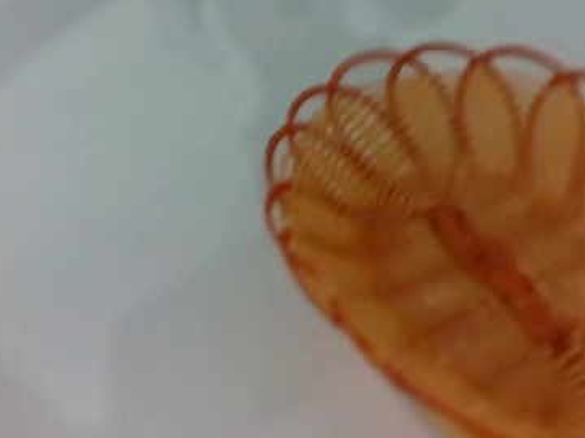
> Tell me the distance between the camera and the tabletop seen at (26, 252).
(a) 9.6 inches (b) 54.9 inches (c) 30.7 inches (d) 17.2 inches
d
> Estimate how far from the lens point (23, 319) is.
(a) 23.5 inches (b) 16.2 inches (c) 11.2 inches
b
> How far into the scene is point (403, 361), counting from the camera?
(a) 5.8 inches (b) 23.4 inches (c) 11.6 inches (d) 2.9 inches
c
